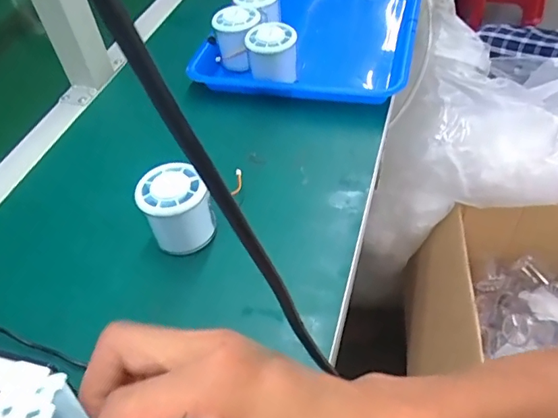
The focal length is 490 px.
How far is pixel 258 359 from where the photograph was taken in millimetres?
224

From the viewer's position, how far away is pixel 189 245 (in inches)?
16.15

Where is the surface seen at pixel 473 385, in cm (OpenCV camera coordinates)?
(11.2, 10.3, 28.7)

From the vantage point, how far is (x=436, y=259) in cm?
87.6

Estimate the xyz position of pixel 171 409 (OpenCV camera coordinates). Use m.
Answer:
(-0.044, 0.083, 0.205)

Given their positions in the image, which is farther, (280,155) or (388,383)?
(280,155)

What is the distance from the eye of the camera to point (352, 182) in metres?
0.460

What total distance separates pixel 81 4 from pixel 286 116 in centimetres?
26.2

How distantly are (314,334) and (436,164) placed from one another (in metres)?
0.459

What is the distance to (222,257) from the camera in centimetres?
41.2

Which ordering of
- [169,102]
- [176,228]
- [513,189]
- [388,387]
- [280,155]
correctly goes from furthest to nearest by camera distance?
[513,189] → [280,155] → [176,228] → [388,387] → [169,102]

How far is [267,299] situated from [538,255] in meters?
0.699

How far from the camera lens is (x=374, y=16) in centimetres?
83.0

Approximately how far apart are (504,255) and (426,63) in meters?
0.378

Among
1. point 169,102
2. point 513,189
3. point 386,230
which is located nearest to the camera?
point 169,102

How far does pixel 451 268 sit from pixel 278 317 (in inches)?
22.57

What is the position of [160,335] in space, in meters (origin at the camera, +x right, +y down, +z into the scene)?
(-0.056, 0.060, 0.235)

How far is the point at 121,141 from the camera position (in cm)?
54.1

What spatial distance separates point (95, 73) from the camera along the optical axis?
0.592 metres

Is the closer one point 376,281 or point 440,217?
point 440,217

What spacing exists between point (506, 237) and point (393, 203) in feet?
0.711

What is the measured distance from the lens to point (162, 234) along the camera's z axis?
0.403 m

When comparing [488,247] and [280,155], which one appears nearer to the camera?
[280,155]
